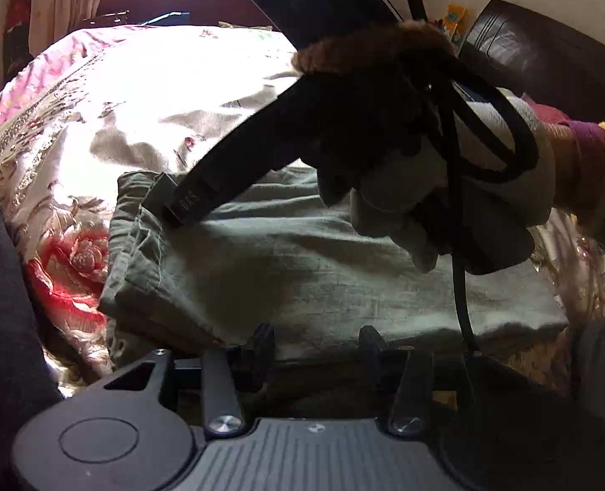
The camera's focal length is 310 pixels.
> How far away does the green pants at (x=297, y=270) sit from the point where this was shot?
171 millimeters
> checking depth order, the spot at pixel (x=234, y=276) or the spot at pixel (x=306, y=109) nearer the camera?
the spot at pixel (x=306, y=109)
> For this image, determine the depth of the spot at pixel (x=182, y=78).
434 millimeters
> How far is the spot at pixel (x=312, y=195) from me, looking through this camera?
216 millimeters
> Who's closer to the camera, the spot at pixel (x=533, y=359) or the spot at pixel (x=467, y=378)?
the spot at pixel (x=467, y=378)
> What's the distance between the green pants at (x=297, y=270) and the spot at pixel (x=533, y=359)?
227 millimeters
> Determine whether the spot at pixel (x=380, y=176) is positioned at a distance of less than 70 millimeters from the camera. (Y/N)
N
